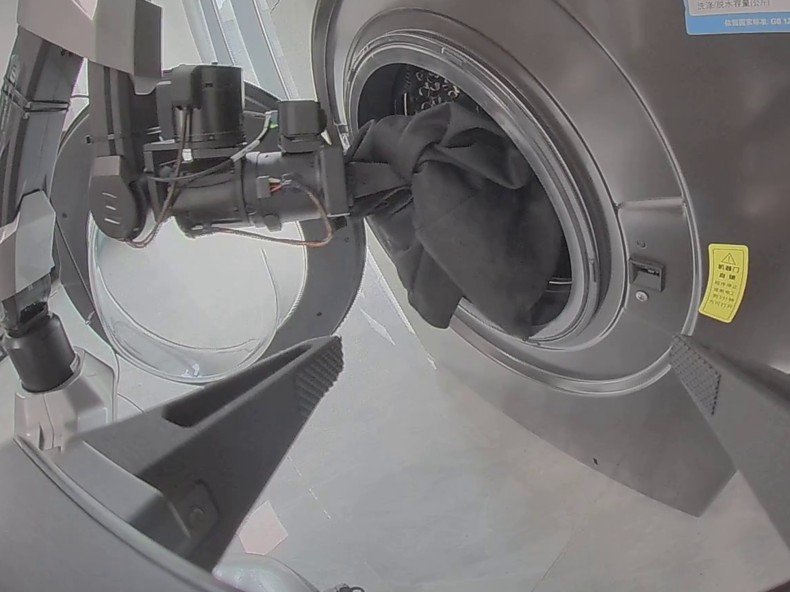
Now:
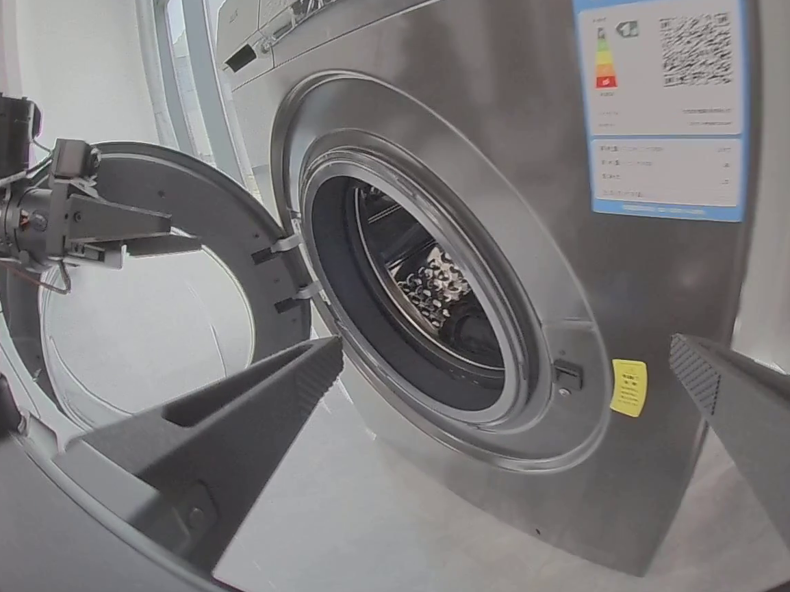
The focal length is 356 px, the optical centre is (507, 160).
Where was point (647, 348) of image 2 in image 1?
[750, 227]
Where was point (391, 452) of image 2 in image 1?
[449, 375]
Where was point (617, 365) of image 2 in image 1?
[713, 252]
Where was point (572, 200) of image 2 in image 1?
[659, 27]
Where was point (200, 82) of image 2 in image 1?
[246, 34]
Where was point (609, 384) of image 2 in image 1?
[700, 279]
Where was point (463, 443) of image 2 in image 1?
[523, 363]
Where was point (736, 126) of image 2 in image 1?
out of view
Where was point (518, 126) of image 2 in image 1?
out of view
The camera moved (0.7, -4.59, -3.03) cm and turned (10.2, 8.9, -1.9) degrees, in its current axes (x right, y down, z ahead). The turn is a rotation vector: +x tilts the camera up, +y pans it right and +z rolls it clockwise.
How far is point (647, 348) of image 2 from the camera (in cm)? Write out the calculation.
Match in image 1: (750, 227)
Lens distortion: too large to triangulate
Depth ~ 17.4 cm
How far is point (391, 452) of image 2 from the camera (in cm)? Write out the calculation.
Match in image 1: (449, 375)
Lens distortion: too large to triangulate
Depth ~ 56.0 cm
